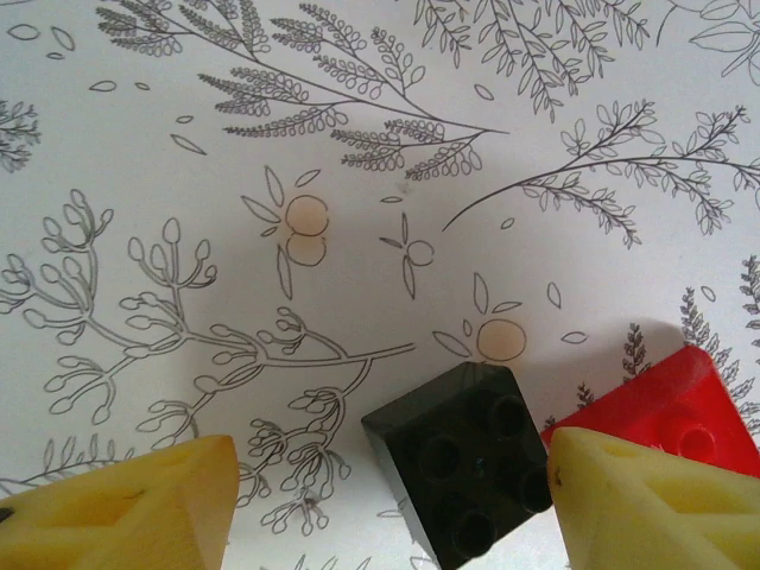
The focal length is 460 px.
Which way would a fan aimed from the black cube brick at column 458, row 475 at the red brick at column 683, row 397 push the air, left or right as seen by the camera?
right
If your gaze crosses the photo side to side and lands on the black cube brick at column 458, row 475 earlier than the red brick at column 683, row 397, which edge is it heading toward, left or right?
right
